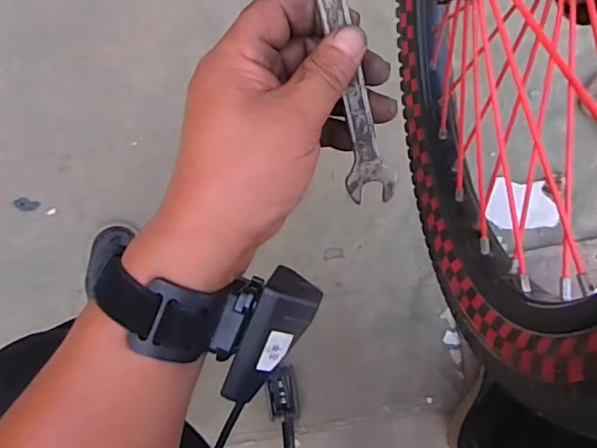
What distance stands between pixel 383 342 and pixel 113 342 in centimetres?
59.1

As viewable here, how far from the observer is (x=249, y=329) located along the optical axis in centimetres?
26.8

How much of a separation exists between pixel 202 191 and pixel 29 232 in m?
0.648

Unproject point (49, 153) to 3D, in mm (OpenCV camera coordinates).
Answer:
(-352, -101, 776)

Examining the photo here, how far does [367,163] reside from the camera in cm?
29.6

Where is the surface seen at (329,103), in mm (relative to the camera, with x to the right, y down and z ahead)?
(15, -57, 250)

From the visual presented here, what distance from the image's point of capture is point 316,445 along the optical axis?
2.642ft

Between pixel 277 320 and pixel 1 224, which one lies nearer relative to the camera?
pixel 277 320

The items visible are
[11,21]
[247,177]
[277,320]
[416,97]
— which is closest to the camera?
[247,177]

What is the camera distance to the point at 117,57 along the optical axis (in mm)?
770

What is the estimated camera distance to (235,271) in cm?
27.2

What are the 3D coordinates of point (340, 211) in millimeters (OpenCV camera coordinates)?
(62, -18, 762)

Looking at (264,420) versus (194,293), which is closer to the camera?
(194,293)

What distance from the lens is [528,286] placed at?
0.954 ft

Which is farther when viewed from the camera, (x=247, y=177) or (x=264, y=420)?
(x=264, y=420)

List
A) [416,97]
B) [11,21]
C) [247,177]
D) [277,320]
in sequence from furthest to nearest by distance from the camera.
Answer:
1. [11,21]
2. [416,97]
3. [277,320]
4. [247,177]

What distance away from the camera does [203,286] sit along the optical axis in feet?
0.830

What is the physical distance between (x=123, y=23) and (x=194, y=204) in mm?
619

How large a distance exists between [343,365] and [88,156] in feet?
1.582

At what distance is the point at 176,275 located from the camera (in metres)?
0.246

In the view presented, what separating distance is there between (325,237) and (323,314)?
116 millimetres

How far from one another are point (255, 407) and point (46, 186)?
44.3 cm

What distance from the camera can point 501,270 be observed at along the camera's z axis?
1.087 feet
